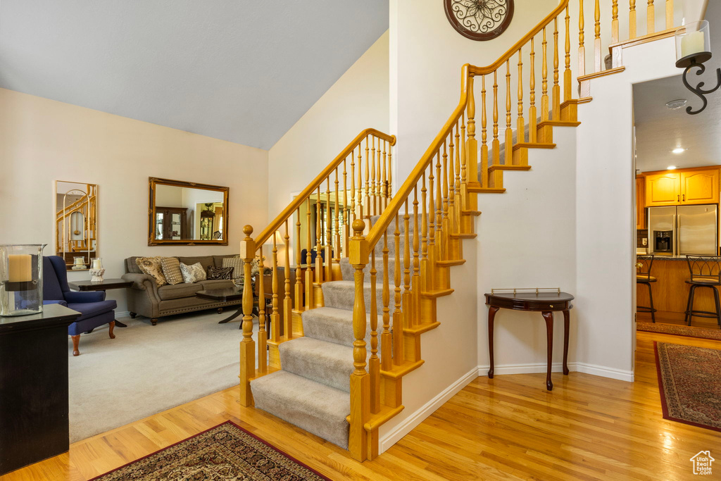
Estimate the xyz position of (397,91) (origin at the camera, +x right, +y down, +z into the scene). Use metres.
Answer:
(0.43, -1.74, 4.36)

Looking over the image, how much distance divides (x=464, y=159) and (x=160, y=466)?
9.07 ft

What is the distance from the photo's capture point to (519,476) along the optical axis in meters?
1.73

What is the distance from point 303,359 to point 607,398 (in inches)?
82.3

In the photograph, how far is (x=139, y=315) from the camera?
5.29 metres

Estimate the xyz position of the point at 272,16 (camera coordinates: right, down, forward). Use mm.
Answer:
(-1215, -3080, 5125)

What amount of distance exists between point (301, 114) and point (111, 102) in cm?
306

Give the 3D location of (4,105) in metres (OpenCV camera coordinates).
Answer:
(-4.34, -1.65, 4.54)

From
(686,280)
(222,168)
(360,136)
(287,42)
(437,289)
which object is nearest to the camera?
(437,289)

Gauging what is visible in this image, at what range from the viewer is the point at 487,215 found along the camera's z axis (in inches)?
121

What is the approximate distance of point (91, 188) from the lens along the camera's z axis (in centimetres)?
520

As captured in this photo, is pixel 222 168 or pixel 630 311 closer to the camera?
pixel 630 311

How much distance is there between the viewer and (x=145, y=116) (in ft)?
18.6

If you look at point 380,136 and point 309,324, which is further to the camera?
point 380,136

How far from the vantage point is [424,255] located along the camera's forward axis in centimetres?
242

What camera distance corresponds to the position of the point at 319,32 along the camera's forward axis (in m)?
5.70

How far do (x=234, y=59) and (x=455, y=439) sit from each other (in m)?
5.59

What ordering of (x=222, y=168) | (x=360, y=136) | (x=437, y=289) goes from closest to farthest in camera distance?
(x=437, y=289) < (x=360, y=136) < (x=222, y=168)

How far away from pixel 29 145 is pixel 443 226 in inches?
208

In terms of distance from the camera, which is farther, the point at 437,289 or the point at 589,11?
the point at 589,11

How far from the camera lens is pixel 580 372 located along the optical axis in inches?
119

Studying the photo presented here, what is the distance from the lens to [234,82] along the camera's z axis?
5.83m

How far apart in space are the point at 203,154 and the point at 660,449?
6.81 m
